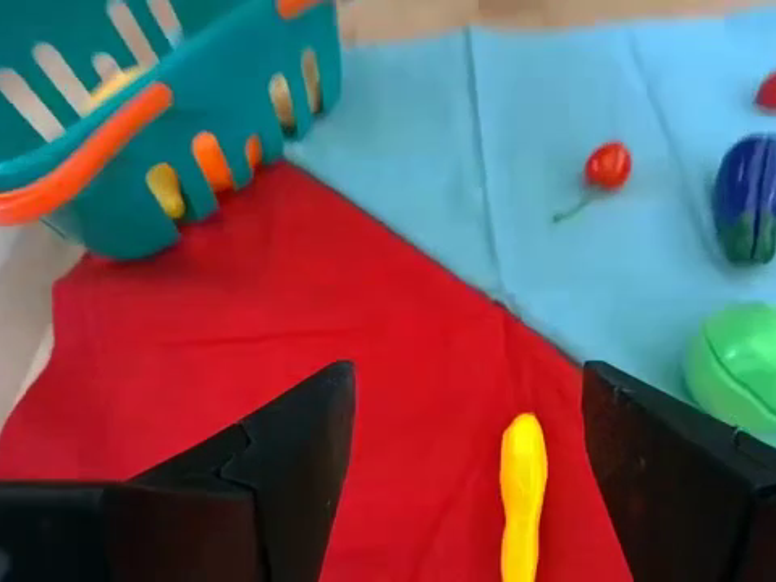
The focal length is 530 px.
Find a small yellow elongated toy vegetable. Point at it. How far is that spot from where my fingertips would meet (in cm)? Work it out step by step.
Where the fingertips would meet: at (467, 388), depth ≈ 11.0 cm
Small yellow elongated toy vegetable: at (521, 495), depth ≈ 19.3 cm
Ahead = object depth - fingertip depth = 19.3 - 11.0 = 8.3 cm
Right of the fingertips ≈ 2.8 cm
Down from the fingertips ≈ 5.5 cm
Straight-line distance = √(ahead² + right² + down²) = √(8.3² + 2.8² + 5.5²) = 10.3 cm
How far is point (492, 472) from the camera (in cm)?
20.7
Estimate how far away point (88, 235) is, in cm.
24.9
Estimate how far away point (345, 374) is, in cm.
9.9
